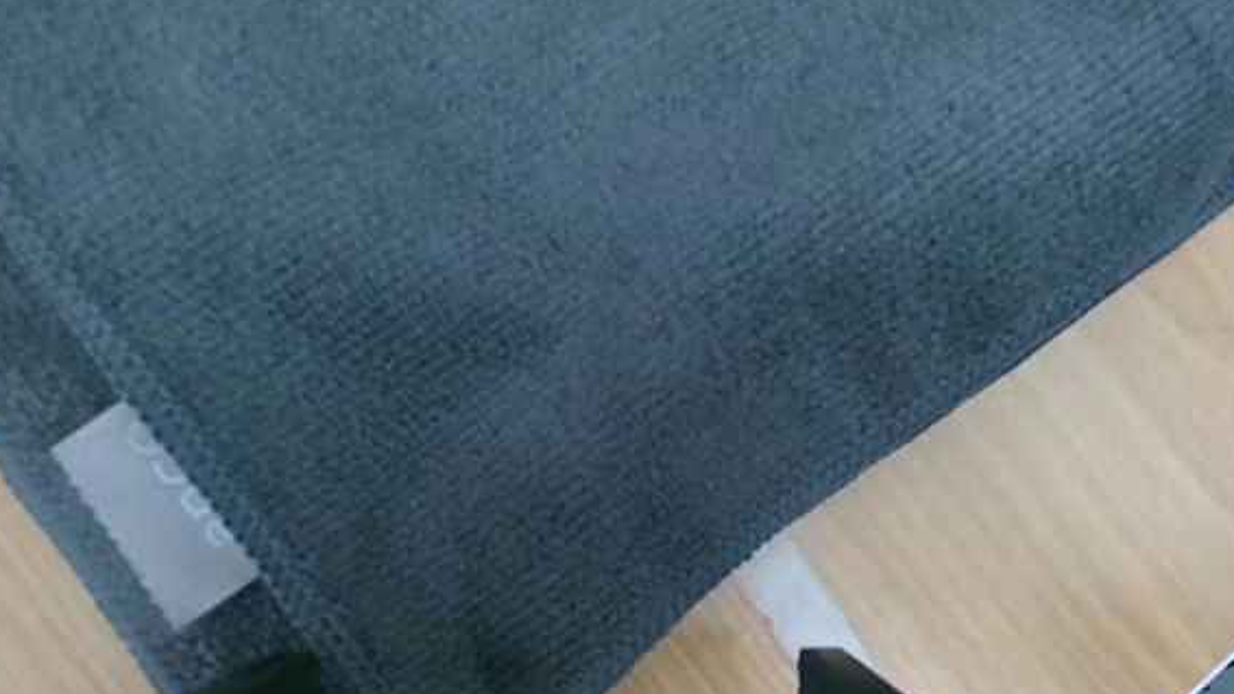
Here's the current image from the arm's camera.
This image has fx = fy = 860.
Operator: Give me the longest visible dimension of the small white label. Measure in millimeters. No need to be exact.
Robot: 33 mm
Operator: Width across the small white label, please. Measure in millimeters. No need to be exact.
Robot: 13 mm
Operator: In this picture, how far from the camera is the small white label? Measure in millimeters. No need to be exact.
Robot: 124 mm
Operator: Let me know the depth of the grey towel. Measure in millimeters. No need to be exact.
Robot: 129 mm
